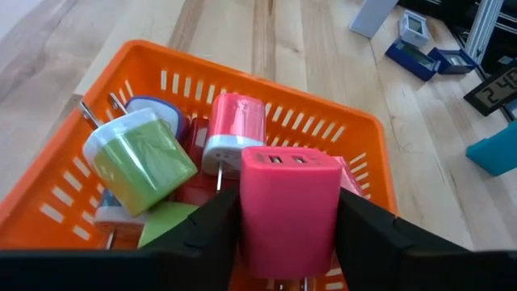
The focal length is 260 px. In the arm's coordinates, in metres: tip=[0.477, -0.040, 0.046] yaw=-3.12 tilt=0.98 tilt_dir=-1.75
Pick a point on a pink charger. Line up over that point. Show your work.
Pink charger: at (288, 205)
Spot straight below the gripper: (284, 193)
Gap right in the picture ≈ -0.008 m
Gap up in the picture ≈ -0.015 m
Picture right, in the arm's axes = (cos(yaw), sin(yaw)) = (cos(-3.12), sin(-3.12)) = (-1.000, -0.022)
Picture up, in the arm's axes = (-sin(yaw), cos(yaw)) = (0.022, -1.000)
Move = gap right × picture right + gap up × picture up = -0.008 × (-1.000, -0.022) + (-0.015) × (0.022, -1.000) = (0.008, 0.015) m
Target = tip + move = (0.477, -0.040) + (0.008, 0.015) = (0.485, -0.025) m
Distance to move = √(0.008² + 0.015²) = 0.017 m
Lined up to begin with (within 0.02 m)? 0.017 < 0.02, so yes
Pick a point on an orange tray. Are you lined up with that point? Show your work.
Orange tray: at (355, 137)
Spot straight below the gripper: (284, 193)
Gap right in the picture ≈ 0.056 m
Gap up in the picture ≈ 0.052 m
Picture right, in the arm's axes = (cos(yaw), sin(yaw)) = (cos(-3.12), sin(-3.12)) = (-1.000, -0.022)
Picture up, in the arm's axes = (-sin(yaw), cos(yaw)) = (0.022, -1.000)
Move = gap right × picture right + gap up × picture up = 0.056 × (-1.000, -0.022) + 0.052 × (0.022, -1.000) = (-0.055, -0.053) m
Target = tip + move = (0.477, -0.040) + (-0.055, -0.053) = (0.422, -0.093) m
Distance to move = √((-0.055)² + (-0.053)²) = 0.076 m
Lined up (within 0.02 m)? 0.076 ≥ 0.02, so no
